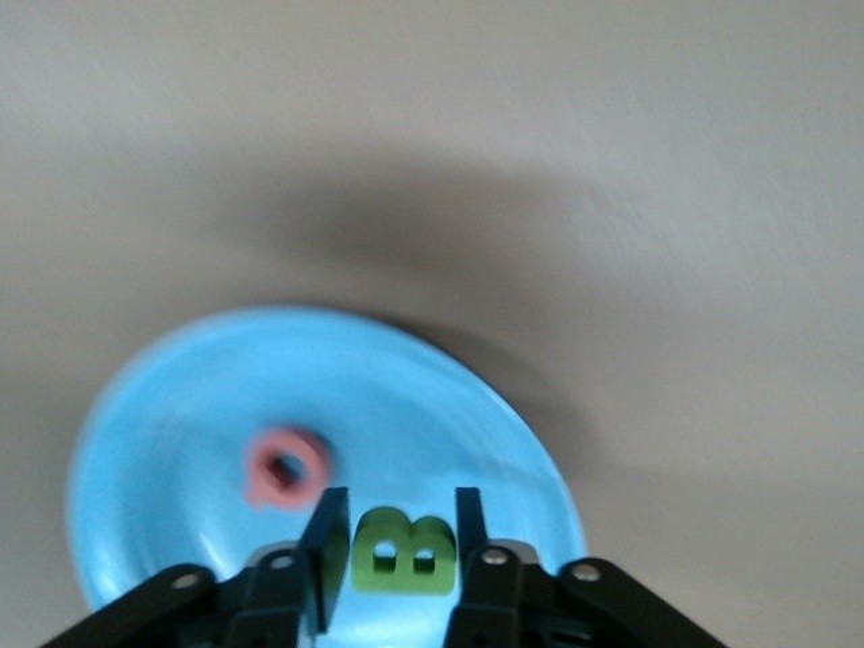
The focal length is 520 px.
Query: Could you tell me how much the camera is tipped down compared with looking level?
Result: 76°
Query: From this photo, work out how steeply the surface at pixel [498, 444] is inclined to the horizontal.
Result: 27°
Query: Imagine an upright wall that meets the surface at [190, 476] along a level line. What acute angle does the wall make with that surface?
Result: 83°
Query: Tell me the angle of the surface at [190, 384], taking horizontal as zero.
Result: 33°
